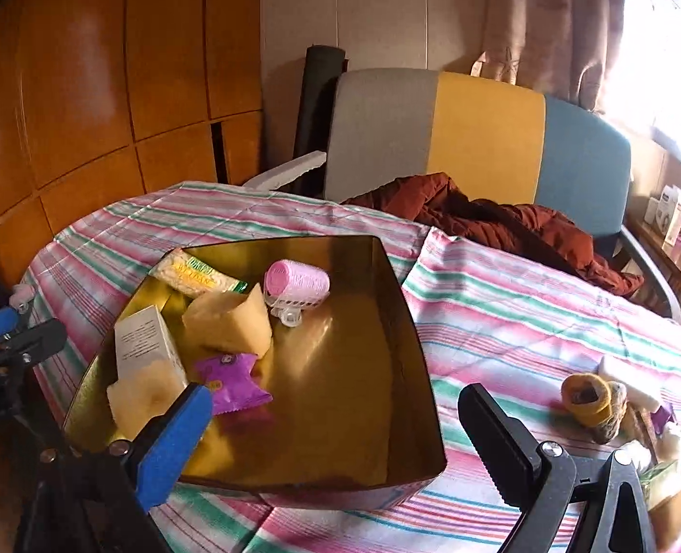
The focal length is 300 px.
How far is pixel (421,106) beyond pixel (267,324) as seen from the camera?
Close to 22.9 inches.
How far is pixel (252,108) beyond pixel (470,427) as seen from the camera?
Close to 45.2 inches.
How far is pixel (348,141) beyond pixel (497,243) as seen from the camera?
Close to 18.9 inches.
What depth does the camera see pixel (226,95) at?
About 41.9 inches.
